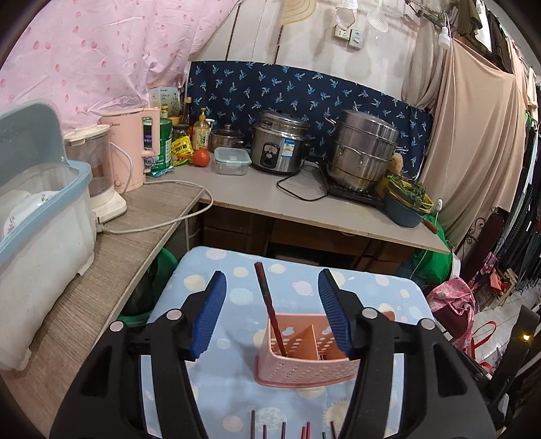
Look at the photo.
When you look at this photo, can you tell me which of the two, the pink perforated utensil holder at (314, 362) or the dark brown chopstick at (279, 334), is positioned farther away from the camera that took it? dark brown chopstick
is the rice cooker at (280, 139) thinner than 12 centimeters across no
Quick one: depth of the rice cooker at (280, 139), in cm? A rough figure will do. 82
How much distance lies between the pink perforated utensil holder at (314, 362) and the dark brown chopstick at (279, 334), point to point, in cm? A rough figure will do. 6
